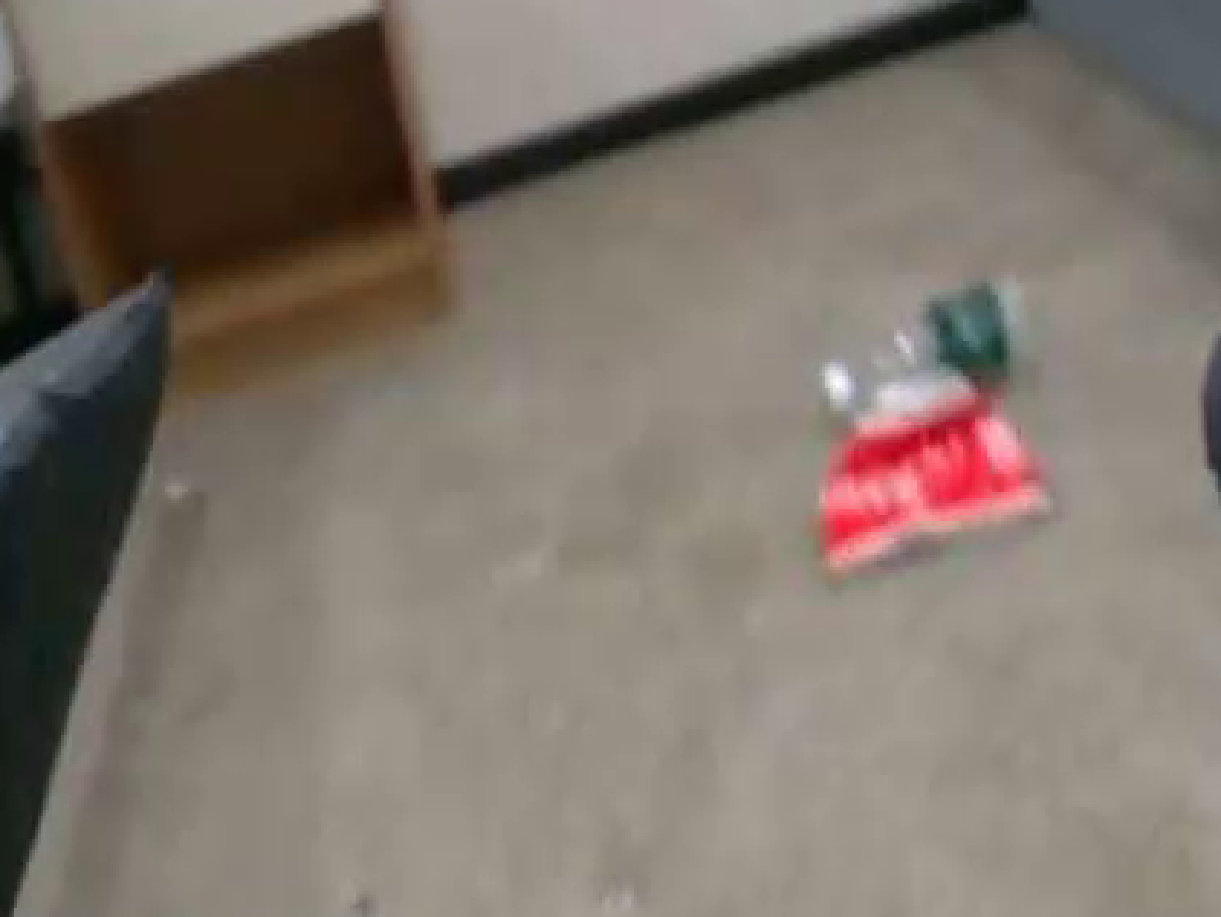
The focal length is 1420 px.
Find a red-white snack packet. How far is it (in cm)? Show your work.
Pixel: (941, 472)
Edge pixels: (822, 507), (1025, 447)
Size in the image = √((1025 − 822)² + (507 − 447)²) = 212 px
Actual size ≈ 15.6 cm
Depth = focal length × actual size ÷ size in the image = 1420 × 15.6 ÷ 212 = 104.5 cm
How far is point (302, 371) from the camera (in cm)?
160.8
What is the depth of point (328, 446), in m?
1.440
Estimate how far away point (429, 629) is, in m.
1.131
